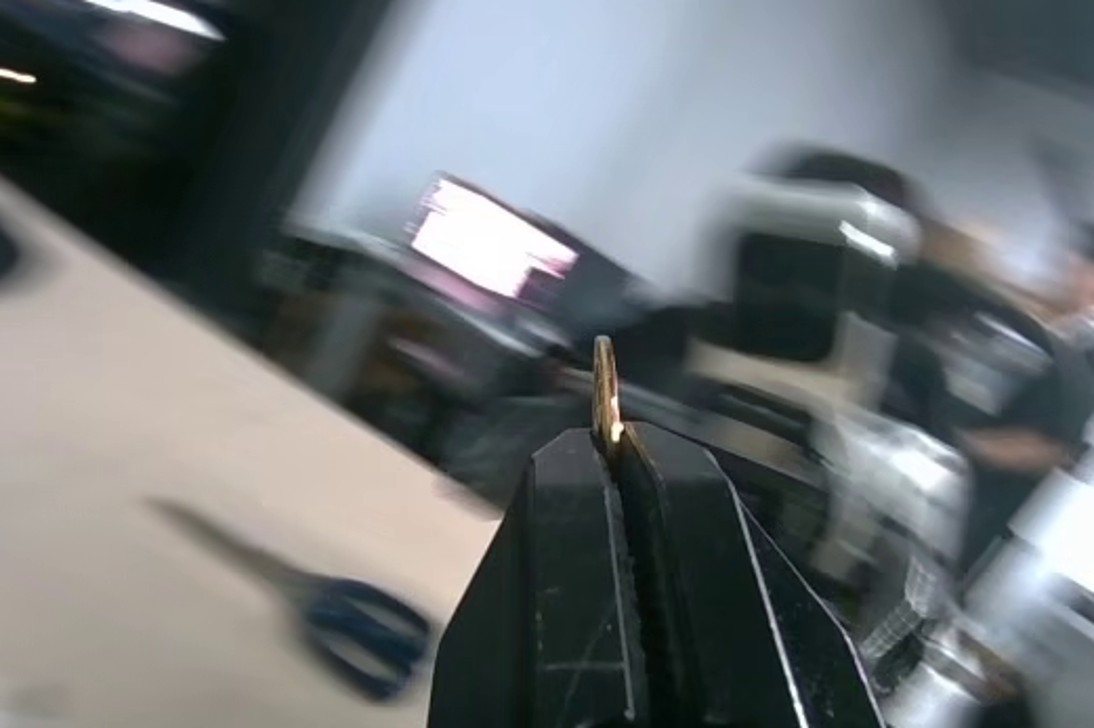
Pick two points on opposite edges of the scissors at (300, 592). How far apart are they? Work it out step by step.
Actual size: about 15.9 cm
Edges: (165, 502), (416, 670)
Apparent size = sqrt((416 - 165)^2 + (670 - 502)^2) = 302 px
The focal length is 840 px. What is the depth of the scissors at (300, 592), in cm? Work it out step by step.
Distance from the camera = focal length * actual size / apparent size = 840 * 15.9 / 302 = 44.2 cm
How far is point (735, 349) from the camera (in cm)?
23.0
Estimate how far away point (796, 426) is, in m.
0.21
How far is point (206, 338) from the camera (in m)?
0.70
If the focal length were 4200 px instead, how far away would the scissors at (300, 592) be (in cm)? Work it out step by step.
Distance from the camera = focal length * actual size / apparent size = 4200 * 15.9 / 302 = 221.1 cm
